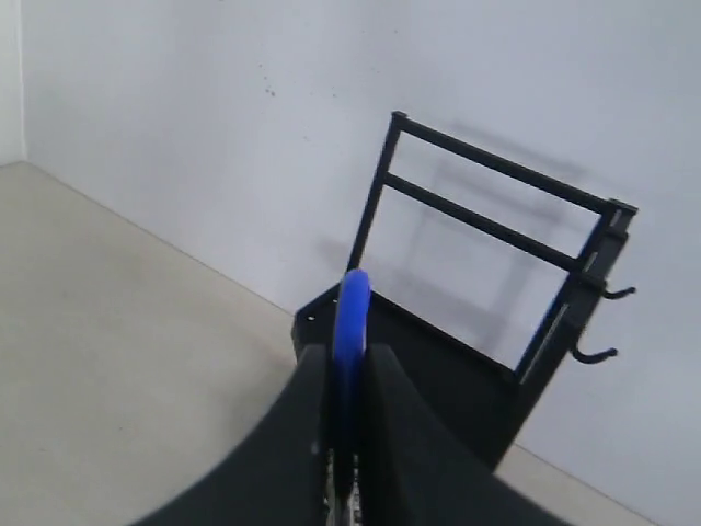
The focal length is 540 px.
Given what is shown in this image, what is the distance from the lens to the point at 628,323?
60.2 cm

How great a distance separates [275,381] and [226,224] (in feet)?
0.915

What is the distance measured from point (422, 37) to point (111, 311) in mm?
562

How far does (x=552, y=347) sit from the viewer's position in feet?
0.927

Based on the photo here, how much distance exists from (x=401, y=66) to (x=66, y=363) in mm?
548

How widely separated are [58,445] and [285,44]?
53.8cm

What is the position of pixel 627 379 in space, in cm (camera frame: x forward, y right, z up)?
(62.5, 31.9, -16.1)

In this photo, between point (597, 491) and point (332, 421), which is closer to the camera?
point (332, 421)

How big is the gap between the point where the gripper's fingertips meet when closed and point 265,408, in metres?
0.605

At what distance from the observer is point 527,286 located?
25.40 inches

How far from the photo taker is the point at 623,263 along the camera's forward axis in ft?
1.905

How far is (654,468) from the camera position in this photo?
648 millimetres

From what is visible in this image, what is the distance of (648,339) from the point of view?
0.595 meters

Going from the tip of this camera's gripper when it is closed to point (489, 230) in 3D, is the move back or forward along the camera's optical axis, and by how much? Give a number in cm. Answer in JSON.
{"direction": "forward", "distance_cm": 39.4}

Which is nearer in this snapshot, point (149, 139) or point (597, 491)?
point (597, 491)

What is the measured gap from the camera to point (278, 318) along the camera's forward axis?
0.848m

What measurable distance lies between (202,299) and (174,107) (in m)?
0.301

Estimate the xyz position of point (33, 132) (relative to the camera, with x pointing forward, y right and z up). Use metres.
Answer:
(1.062, -0.615, 0.210)

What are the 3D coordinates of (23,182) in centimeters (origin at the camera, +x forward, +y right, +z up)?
(103.2, -61.6, 10.8)

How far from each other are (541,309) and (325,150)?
0.340m

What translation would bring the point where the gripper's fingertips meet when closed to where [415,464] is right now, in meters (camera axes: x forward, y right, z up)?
(-0.048, 0.009, 0.002)

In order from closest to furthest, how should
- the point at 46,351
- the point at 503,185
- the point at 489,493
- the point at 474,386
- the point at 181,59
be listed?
1. the point at 489,493
2. the point at 474,386
3. the point at 503,185
4. the point at 46,351
5. the point at 181,59

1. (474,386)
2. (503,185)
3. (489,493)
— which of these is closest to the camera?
(489,493)

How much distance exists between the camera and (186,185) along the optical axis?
890 millimetres

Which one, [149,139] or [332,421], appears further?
[149,139]

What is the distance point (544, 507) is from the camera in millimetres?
651

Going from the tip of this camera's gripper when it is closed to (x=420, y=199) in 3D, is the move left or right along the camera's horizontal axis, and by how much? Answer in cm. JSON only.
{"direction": "right", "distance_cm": 7.2}
